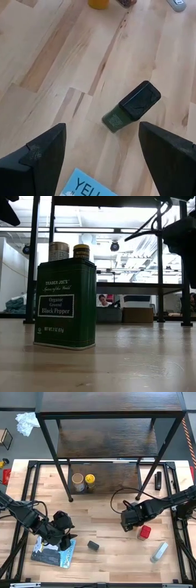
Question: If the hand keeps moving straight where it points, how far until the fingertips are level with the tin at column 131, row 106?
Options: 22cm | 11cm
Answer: 11cm

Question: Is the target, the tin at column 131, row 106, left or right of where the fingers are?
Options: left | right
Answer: right

